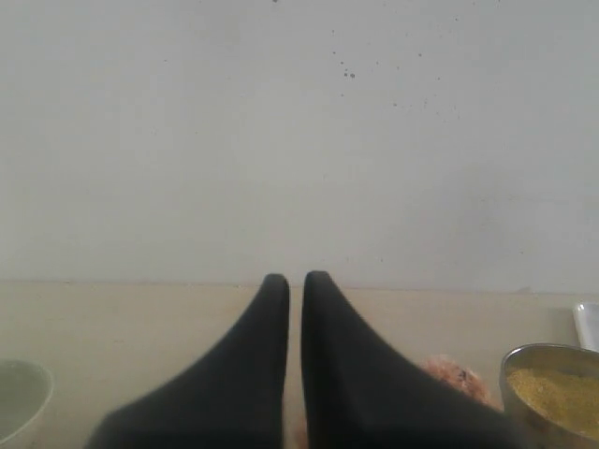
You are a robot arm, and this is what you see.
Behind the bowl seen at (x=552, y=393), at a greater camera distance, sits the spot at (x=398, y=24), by 169 millimetres.
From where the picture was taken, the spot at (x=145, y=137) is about 628 millimetres away.
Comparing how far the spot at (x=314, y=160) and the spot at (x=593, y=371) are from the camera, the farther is the spot at (x=314, y=160).
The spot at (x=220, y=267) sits 701 millimetres from the camera.
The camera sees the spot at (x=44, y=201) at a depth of 654 millimetres.
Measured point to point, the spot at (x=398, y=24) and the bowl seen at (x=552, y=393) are 446 millimetres apart.
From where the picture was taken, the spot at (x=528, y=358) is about 446 millimetres away.
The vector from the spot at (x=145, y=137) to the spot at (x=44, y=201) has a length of 175 millimetres.
